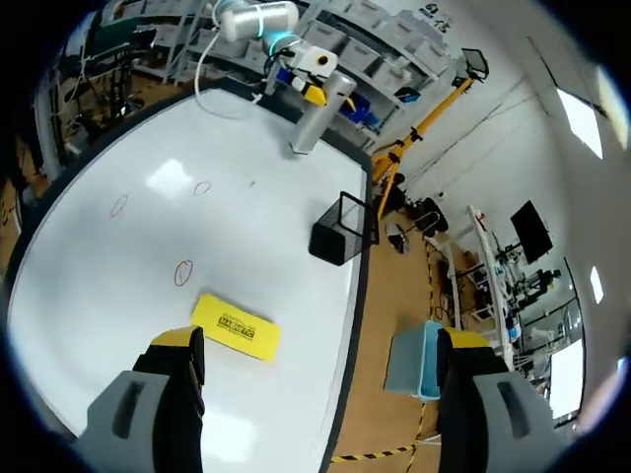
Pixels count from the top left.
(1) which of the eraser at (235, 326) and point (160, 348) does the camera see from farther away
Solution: eraser at (235, 326)
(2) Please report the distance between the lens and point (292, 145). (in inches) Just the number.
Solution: 15.5
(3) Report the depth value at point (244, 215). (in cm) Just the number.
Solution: 32.7
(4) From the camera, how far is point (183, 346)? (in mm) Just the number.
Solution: 65
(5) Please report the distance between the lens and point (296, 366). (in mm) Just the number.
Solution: 252
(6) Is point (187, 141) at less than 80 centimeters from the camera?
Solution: Yes
